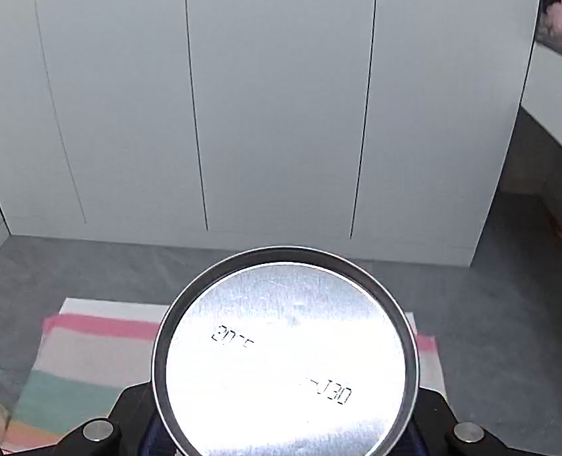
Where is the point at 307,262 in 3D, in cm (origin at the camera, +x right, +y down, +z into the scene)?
(0.6, 0.8, 9.2)

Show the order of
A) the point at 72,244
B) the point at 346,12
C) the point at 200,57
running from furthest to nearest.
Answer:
the point at 72,244 > the point at 200,57 > the point at 346,12

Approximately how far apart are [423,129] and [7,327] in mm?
1398

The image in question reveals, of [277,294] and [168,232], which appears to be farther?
[168,232]

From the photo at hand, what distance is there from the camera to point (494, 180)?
1.122 meters

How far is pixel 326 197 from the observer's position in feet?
4.024

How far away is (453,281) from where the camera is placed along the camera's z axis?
1.279 meters

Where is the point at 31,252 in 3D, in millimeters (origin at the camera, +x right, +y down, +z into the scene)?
(-960, 83, 1376)

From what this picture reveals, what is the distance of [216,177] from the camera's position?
4.001 ft

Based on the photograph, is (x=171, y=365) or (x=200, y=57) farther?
(x=200, y=57)

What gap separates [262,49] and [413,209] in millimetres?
649

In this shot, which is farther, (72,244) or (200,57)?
(72,244)

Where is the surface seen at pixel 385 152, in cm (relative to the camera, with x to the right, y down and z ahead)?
(29.2, -21.4, 111.6)

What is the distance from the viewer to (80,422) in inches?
16.74

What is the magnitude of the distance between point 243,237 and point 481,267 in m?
0.840

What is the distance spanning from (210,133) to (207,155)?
7.3cm

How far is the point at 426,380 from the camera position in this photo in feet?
1.603

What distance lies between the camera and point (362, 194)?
3.962 ft

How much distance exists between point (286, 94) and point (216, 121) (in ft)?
0.686

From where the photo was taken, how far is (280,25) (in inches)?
36.82

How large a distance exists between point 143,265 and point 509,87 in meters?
1.256

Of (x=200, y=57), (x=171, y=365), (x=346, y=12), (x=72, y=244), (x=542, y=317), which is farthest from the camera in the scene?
(x=72, y=244)

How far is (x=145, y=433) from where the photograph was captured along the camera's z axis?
76mm
